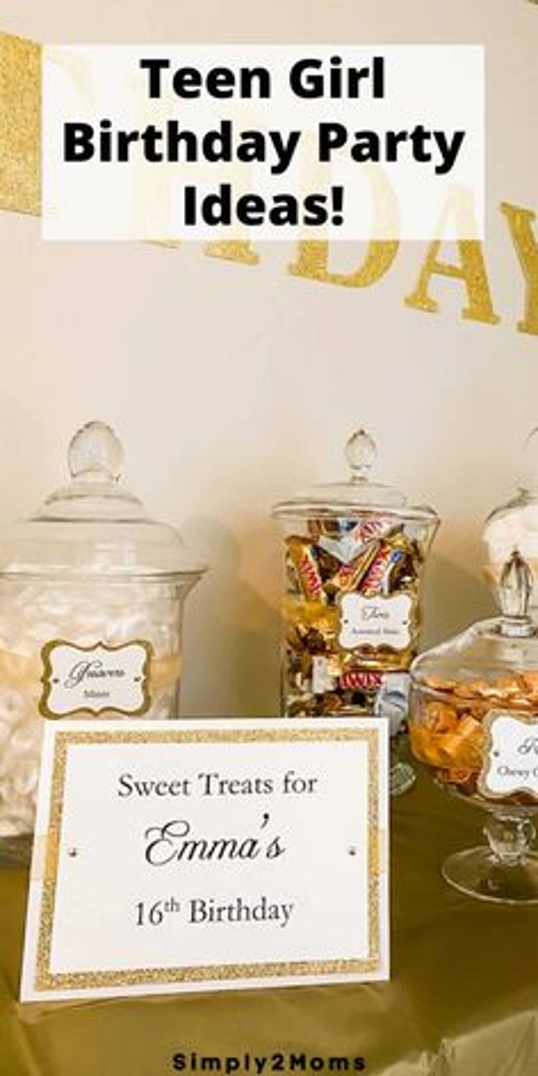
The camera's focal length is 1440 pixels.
[request] how wide would u say the white sign card at (208, 856) is
A: 8.6 cm
B: 17.8 cm
C: 36.9 cm
D: 4.1 cm
[reply] B: 17.8 cm
[request] Could you tell me how far apart the jar label at (96, 680) and the glass jar lid at (354, 491) really are?
A: 51.9 cm
B: 26.2 cm
C: 204.1 cm
D: 102.9 cm
[reply] B: 26.2 cm
[request] how far away is the glass jar lid at (354, 491) from the camera in this shot
A: 98.7 cm
B: 292.4 cm
C: 169.8 cm
D: 503.4 cm
[reply] A: 98.7 cm
[request] So how long's the glass jar lid at (354, 491)?
A: 22.6 cm
B: 10.7 cm
[reply] B: 10.7 cm
[request] In the real world, how long is the jar label at (96, 680)?
A: 2.9 cm
B: 6.0 cm
C: 1.4 cm
[reply] B: 6.0 cm
[request] Camera distance of the white sign card at (208, 856)?
A: 35.8 cm
B: 71.4 cm
[reply] B: 71.4 cm
